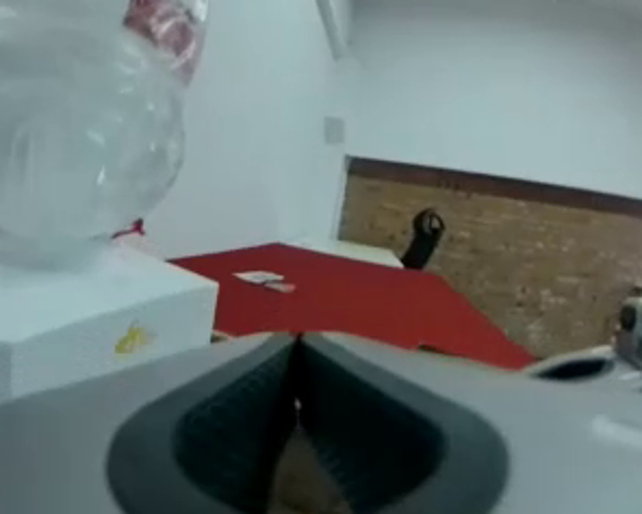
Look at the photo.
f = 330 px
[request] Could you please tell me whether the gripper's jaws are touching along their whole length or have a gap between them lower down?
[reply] The jaws meet near the top and have a gap between them lower down.
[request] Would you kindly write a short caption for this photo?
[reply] A wrist camera's view past dark gripper jaws towards a red surface, with a clear, rounded plastic item on a white box to the left.
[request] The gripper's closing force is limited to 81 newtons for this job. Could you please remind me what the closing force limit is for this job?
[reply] The closing force limit is 81 newtons.
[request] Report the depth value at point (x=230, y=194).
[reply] 39.5 inches.
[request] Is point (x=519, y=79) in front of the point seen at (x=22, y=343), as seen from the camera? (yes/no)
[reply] No.
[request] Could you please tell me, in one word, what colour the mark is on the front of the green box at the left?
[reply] Yellow (the box is white, not green).
